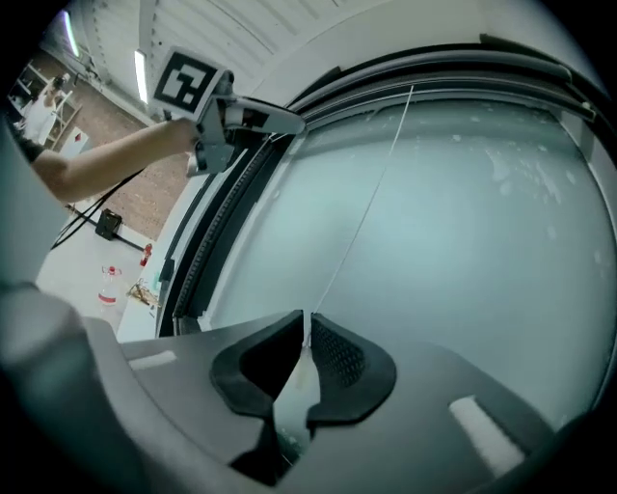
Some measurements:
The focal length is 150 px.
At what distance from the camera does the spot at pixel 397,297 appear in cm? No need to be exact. 16
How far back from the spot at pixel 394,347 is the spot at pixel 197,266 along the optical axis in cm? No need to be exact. 29
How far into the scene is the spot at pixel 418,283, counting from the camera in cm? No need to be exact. 15
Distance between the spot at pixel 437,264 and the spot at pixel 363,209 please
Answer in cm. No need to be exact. 14
